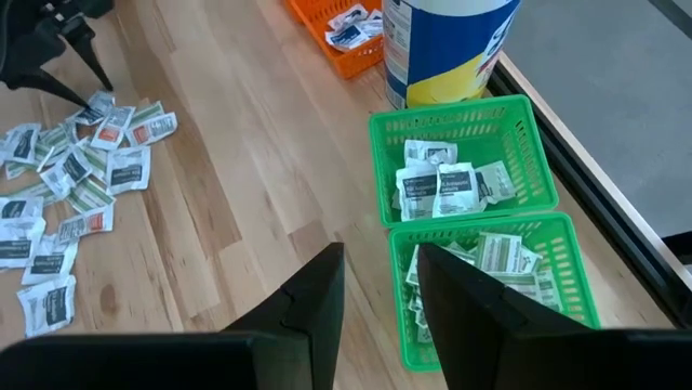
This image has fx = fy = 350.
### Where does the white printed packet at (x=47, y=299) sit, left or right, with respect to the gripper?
Left

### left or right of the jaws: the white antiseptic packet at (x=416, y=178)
Right

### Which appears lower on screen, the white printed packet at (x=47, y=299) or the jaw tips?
The white printed packet at (x=47, y=299)

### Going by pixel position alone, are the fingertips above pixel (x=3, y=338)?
Yes

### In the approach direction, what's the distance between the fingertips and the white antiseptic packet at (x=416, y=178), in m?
~0.235m

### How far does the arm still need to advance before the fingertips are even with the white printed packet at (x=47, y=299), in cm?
~20.5cm

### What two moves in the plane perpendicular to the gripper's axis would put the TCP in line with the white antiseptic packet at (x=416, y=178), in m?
Right: 0.053m and down: 0.052m

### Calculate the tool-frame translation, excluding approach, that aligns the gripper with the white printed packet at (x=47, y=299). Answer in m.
Left: 0.333m and down: 0.176m

